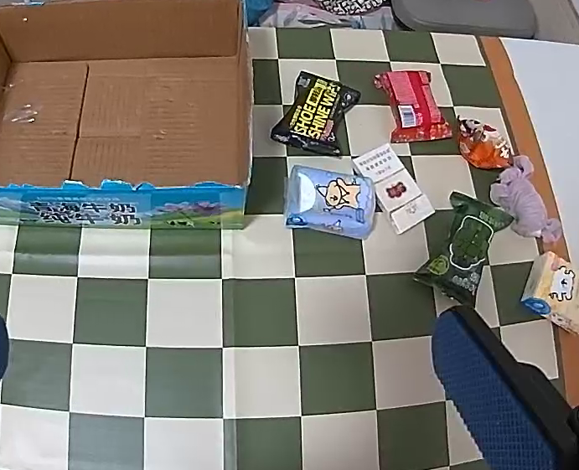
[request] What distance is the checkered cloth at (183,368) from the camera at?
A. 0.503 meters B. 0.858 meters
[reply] A
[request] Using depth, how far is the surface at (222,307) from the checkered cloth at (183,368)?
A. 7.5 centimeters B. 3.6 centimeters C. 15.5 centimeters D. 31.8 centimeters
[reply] A
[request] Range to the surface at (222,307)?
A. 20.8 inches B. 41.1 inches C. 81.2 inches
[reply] A
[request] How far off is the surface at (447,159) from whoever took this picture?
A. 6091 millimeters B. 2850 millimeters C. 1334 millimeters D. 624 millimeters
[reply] D
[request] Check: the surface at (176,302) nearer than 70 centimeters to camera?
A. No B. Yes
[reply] B
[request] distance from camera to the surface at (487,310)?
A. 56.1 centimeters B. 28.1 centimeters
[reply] A
